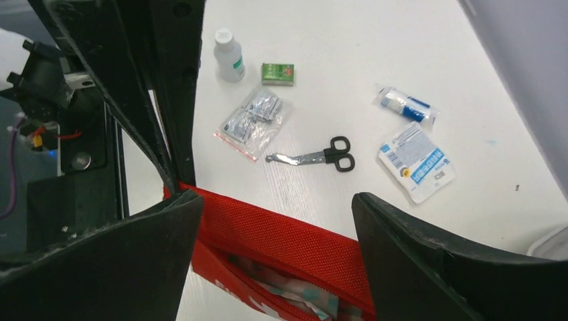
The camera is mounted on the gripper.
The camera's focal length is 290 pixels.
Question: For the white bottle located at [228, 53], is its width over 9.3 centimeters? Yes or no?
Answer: no

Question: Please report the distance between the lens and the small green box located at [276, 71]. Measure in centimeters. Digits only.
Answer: 51.3

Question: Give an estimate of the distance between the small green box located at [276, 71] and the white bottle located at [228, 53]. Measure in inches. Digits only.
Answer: 3.9

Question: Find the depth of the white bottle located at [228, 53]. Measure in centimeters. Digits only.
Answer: 45.1

